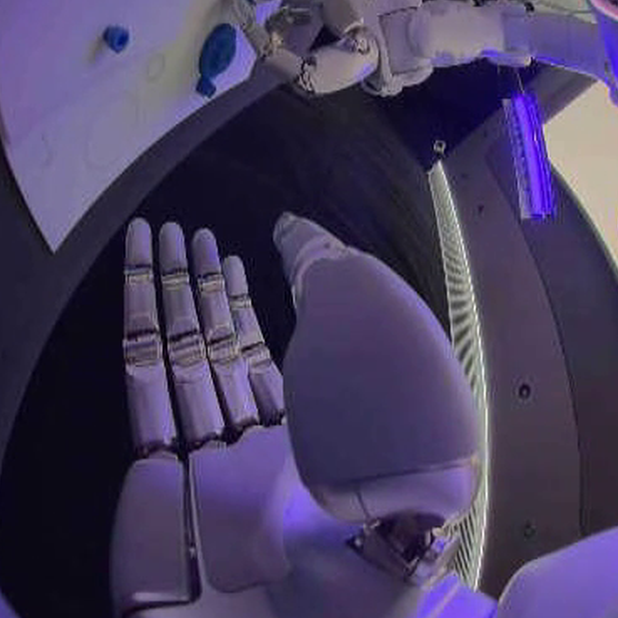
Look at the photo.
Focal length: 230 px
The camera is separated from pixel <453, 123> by 2.60 m.
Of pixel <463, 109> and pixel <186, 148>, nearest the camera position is pixel <186, 148>.
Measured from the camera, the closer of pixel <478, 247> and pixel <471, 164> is pixel <478, 247>.
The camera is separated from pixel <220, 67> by 0.20 m.
